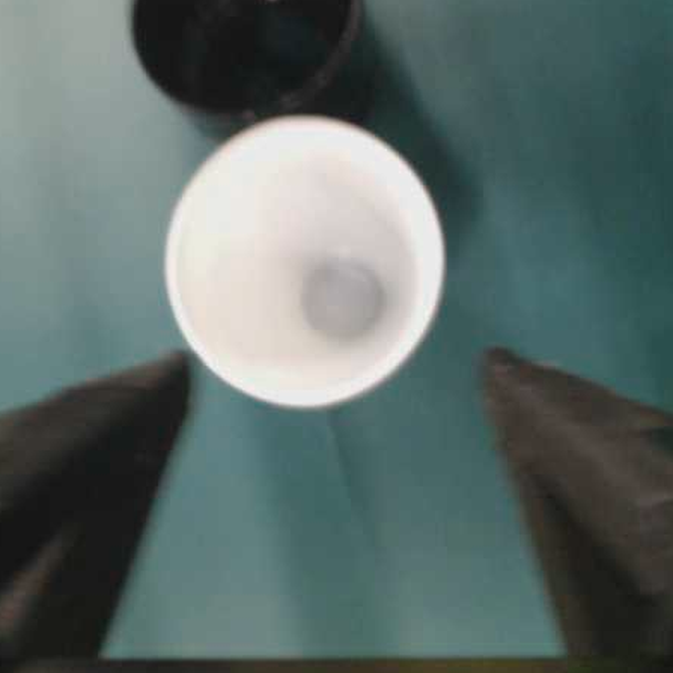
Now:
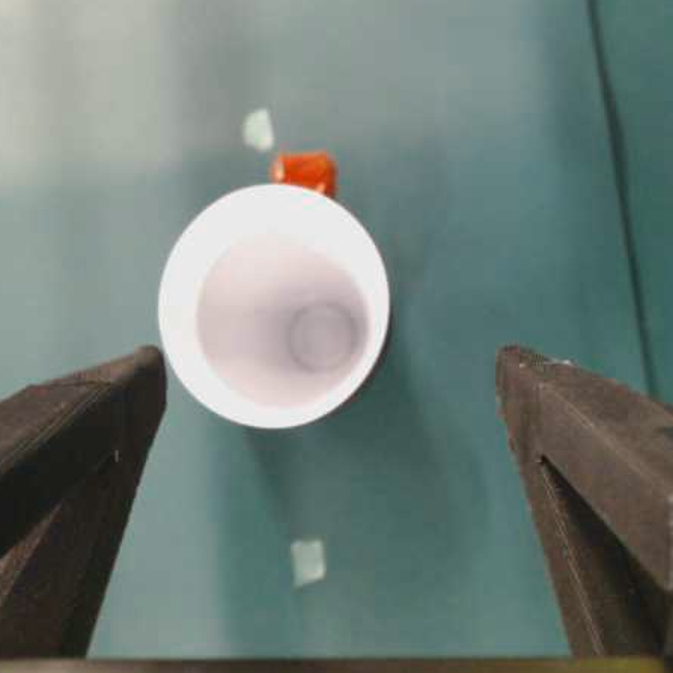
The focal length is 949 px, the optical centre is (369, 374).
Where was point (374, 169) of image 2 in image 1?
out of view
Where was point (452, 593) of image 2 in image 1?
[509, 332]
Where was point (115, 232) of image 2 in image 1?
[72, 13]
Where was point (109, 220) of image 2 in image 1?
[64, 2]
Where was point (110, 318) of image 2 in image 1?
[80, 103]
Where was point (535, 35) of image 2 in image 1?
out of view
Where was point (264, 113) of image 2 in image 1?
out of view
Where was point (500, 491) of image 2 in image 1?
[546, 205]
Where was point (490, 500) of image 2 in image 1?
[536, 218]
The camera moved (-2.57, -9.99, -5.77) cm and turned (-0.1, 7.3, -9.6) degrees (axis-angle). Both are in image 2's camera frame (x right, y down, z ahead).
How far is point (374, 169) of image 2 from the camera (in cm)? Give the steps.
Match in image 1: out of view, so can't triangulate
Depth ≈ 40.4 cm
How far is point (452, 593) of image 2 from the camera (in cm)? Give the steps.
Match in image 1: (509, 332)
Lens distortion: small
Corrected for the turn = (509, 332) rotated by (0.1, -7.3, 9.6) degrees = (393, 344)
Shift in y = 344 − 593 = -249 px
Pixels from centre = 344 − 374 = -30 px
Depth = (focal length × move down − pixels from centre × move ahead) ÷ shift = (949 × (-9.99) − (-30) × (-5.77)) ÷ (-249) = (-9480.51 − 173.1) ÷ (-249) = -9653.61 ÷ (-249) = 38.8 cm
